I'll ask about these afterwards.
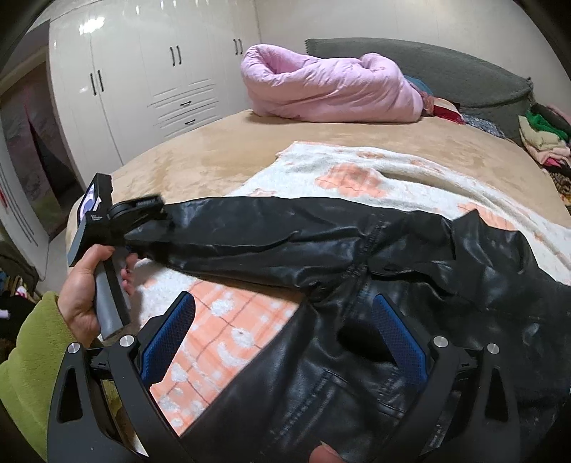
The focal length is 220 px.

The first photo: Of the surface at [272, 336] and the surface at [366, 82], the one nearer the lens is the surface at [272, 336].
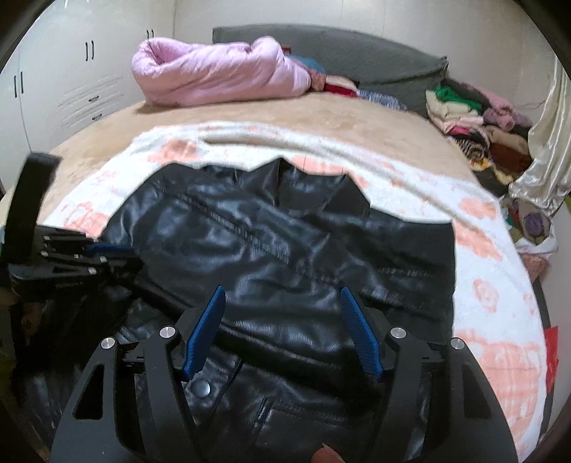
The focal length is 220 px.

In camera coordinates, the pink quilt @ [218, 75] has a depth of 708 millimeters.
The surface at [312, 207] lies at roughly 299 millimeters from the camera.
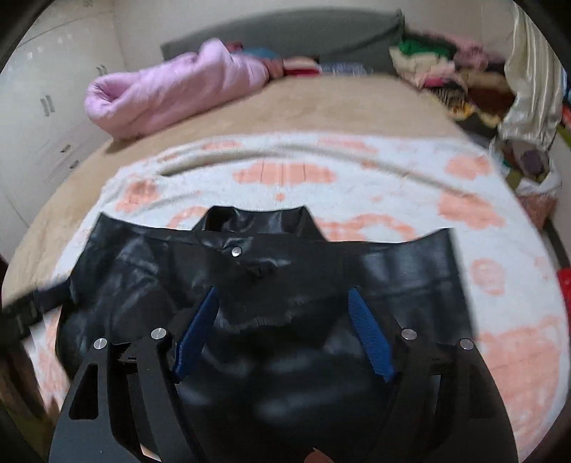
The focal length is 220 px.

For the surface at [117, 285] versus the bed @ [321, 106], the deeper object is the bed @ [321, 106].
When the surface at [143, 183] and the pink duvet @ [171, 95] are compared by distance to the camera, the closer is the surface at [143, 183].
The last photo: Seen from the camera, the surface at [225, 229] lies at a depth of 280 millimeters.
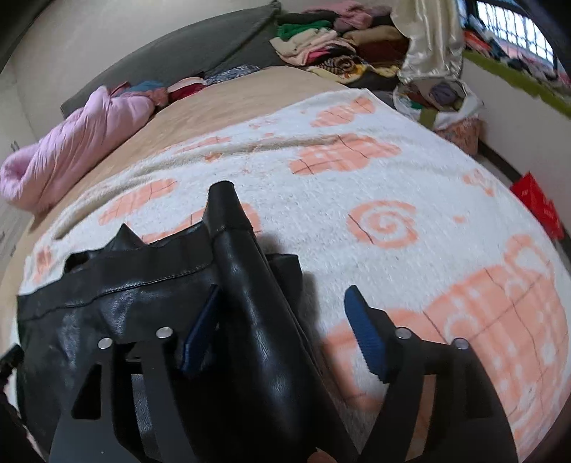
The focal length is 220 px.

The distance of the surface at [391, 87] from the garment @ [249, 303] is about 1517 millimeters.
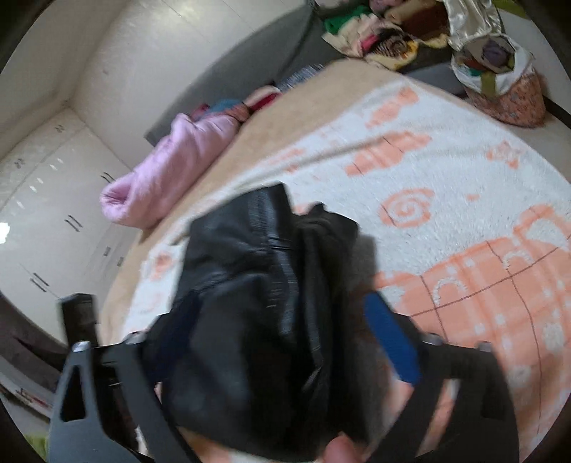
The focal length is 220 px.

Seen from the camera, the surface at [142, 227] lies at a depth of 1176 millimeters.
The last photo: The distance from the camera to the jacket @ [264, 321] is 154 millimeters.
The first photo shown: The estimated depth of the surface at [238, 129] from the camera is 874 millimeters.
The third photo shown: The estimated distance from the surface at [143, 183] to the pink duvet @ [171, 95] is 553 millimeters.
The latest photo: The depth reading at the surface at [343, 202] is 304 millimeters.
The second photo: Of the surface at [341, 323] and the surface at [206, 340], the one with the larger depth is the surface at [341, 323].
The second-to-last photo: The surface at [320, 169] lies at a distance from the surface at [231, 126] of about 294 millimeters.
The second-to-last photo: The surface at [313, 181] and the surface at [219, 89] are 1060 millimeters apart.
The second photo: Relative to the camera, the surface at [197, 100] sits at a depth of 778 millimeters.
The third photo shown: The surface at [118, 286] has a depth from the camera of 207 millimeters.
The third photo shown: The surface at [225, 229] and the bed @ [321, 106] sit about 596 millimeters from each other.
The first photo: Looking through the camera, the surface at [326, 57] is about 1530 millimeters away.
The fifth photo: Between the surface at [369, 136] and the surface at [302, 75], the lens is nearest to the surface at [369, 136].
